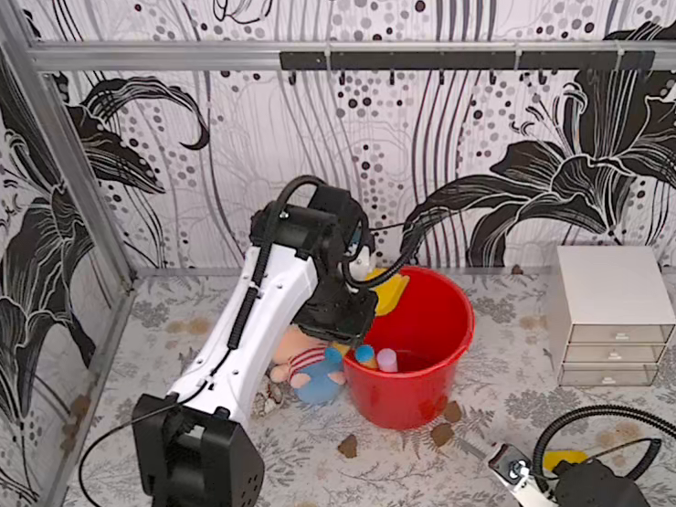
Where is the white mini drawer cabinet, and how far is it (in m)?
(612, 318), 0.972 m
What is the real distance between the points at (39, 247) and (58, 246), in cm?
5.5
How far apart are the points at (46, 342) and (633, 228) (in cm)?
100.3
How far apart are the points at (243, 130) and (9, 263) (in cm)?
38.8
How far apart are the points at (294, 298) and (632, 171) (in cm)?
72.2
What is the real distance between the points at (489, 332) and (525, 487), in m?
0.509
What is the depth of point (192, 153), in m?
1.079
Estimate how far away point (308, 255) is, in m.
0.632
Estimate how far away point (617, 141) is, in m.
1.079
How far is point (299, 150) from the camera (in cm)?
108.2
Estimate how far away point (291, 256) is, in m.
0.628
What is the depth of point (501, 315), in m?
1.173
